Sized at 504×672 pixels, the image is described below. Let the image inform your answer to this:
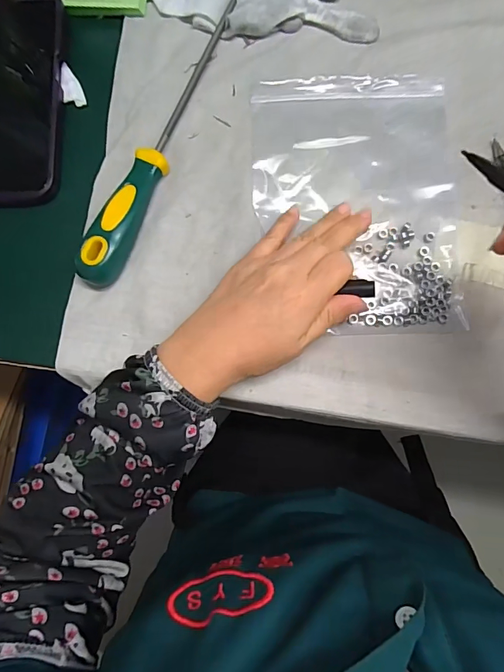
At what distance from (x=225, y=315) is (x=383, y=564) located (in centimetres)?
16.8

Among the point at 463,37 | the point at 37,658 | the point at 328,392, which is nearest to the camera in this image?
the point at 37,658

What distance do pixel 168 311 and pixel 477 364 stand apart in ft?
0.733

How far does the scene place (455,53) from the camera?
1.033 ft

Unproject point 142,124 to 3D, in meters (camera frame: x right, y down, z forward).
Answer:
(-0.087, -0.167, 0.319)

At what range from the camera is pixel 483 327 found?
0.279 m

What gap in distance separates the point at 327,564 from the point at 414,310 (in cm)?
17.4

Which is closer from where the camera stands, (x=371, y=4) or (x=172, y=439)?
(x=172, y=439)

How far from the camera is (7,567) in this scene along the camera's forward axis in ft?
0.718

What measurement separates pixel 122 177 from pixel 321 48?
0.619ft

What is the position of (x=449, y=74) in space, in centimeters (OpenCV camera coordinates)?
(15.4, -20.4, 31.2)

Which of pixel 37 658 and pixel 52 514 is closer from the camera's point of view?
pixel 37 658

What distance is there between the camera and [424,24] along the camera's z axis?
0.318 meters

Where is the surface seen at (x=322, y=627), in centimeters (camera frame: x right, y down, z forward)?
(3.1, 12.8, 17.4)

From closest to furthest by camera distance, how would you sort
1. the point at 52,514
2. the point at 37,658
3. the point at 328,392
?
the point at 37,658, the point at 52,514, the point at 328,392

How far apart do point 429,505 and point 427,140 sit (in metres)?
0.346

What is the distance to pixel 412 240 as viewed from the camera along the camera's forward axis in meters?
0.294

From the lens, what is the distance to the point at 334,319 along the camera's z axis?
0.851 feet

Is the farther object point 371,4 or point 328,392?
point 371,4

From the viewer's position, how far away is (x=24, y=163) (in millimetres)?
359

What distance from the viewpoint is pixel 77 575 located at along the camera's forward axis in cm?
23.5

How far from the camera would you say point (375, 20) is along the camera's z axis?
1.047 ft

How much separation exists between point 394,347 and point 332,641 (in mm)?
181
